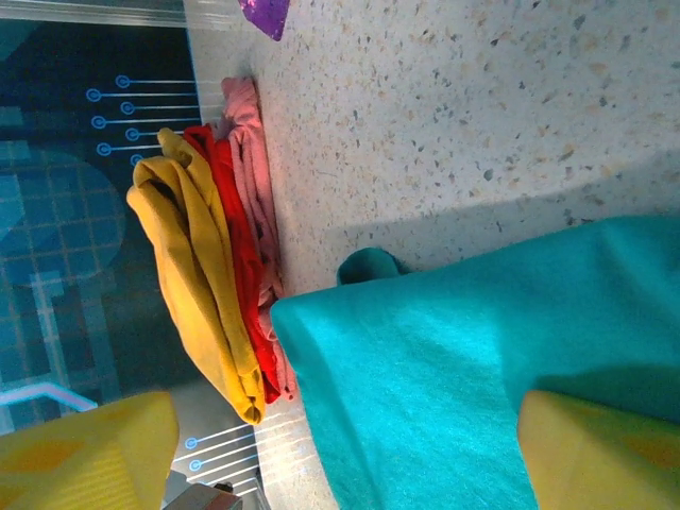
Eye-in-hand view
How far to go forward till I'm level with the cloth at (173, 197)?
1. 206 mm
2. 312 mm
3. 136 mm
1.

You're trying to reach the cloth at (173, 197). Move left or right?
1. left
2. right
1.

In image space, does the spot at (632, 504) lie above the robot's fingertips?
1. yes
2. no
2.

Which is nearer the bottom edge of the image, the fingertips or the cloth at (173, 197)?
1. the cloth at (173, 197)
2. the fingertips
2.

